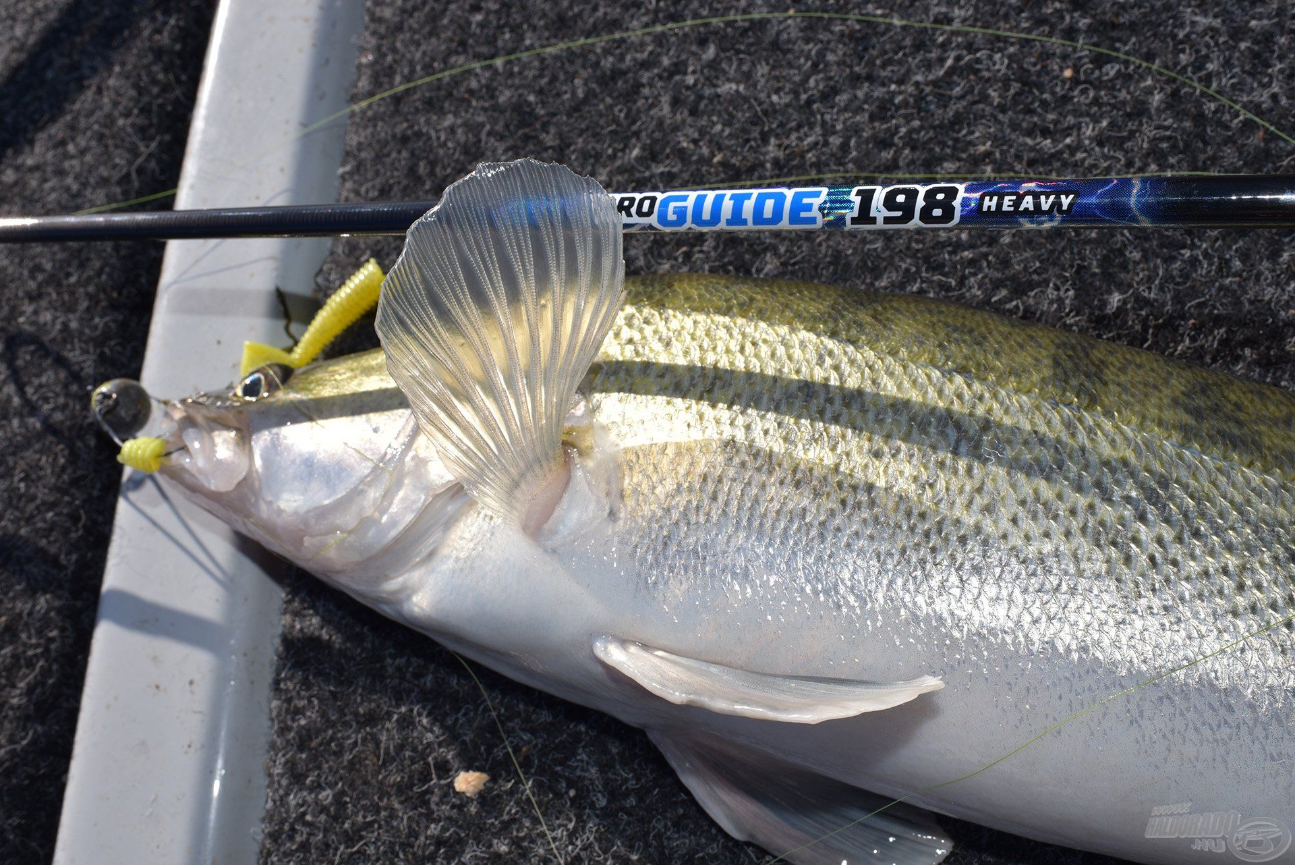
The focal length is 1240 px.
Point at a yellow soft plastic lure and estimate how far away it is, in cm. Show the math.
Location: (298, 356)
Opposite edges: (125, 465), (384, 276)
Size in pixels = √((384 - 125)² + (465 - 276)²) = 321 px
Physical size ≈ 8.5 cm
Depth = focal length × physical size / size in pixels = 1240 × 8.5 / 321 = 32.8 cm
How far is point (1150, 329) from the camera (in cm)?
32.0
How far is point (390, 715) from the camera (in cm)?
33.9
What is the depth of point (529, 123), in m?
0.367
